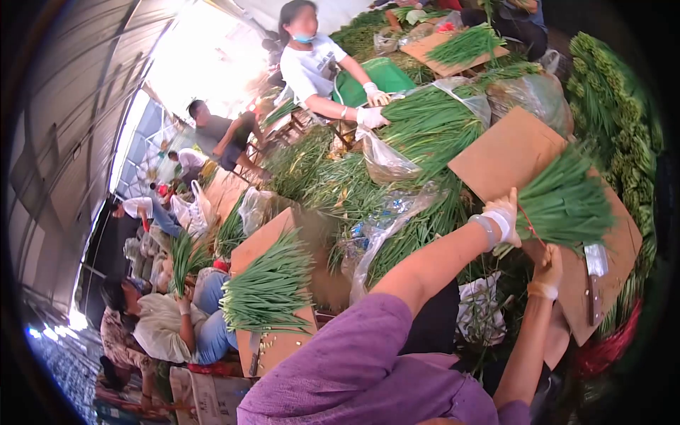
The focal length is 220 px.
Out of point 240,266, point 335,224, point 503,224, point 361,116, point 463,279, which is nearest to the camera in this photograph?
point 503,224

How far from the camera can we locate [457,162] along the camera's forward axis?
0.58 meters

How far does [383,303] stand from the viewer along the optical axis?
0.24m

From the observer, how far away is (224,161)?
1.77m

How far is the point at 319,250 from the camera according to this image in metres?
1.21

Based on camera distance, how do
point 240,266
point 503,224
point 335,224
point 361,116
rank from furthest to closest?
point 335,224 > point 240,266 > point 361,116 > point 503,224

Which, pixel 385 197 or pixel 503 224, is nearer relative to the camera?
pixel 503 224

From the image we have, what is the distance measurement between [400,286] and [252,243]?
810 millimetres

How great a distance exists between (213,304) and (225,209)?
1.44 m

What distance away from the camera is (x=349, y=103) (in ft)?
3.57

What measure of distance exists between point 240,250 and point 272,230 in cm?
23.8

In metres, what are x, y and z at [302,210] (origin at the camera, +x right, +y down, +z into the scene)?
(-0.246, 0.027, 1.405)

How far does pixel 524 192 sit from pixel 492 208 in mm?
122

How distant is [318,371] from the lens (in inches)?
5.80

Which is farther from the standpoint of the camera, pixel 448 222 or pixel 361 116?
pixel 361 116

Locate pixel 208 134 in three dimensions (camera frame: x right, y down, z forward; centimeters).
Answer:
(-116.3, -63.6, 159.2)

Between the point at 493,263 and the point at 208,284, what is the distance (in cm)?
137.8

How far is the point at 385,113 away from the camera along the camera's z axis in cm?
81.9

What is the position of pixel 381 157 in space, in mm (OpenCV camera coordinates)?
(147, -177, 759)

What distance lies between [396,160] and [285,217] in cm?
48.6

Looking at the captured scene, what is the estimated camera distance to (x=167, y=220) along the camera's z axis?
221.9 cm

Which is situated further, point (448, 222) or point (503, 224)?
point (448, 222)

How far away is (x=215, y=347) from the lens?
798mm
